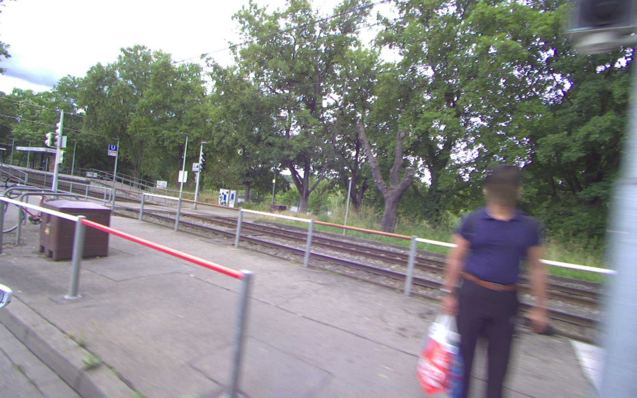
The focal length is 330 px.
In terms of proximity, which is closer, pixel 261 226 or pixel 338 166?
pixel 261 226

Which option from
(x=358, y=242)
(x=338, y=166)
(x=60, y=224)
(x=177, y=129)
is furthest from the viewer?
(x=177, y=129)

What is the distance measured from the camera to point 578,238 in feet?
49.1

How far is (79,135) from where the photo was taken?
43.4 meters

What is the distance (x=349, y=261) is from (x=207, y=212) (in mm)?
13020

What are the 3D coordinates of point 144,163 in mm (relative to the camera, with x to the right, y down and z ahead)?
(-18859, -4579, 35249)

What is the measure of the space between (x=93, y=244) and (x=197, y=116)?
2506 centimetres

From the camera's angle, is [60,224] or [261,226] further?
[261,226]

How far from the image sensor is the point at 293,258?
30.2ft

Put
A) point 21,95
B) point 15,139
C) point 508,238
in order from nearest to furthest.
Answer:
point 508,238 → point 15,139 → point 21,95

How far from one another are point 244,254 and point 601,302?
895cm

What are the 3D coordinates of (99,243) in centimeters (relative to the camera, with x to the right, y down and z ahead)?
(-366, 57, 543)

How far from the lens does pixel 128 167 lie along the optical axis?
2030 inches

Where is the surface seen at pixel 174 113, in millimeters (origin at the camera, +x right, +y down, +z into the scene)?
(-12944, -8041, 29053)

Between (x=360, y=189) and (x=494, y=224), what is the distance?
29.2 meters

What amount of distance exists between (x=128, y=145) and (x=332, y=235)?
31383 millimetres

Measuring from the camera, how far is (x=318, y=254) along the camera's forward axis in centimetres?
928

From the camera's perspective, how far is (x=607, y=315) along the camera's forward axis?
21.9 feet

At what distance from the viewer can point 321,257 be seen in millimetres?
9199

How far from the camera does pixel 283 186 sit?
2821 cm

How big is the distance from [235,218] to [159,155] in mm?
20090

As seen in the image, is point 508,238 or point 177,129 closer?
point 508,238

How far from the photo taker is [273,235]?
1319cm
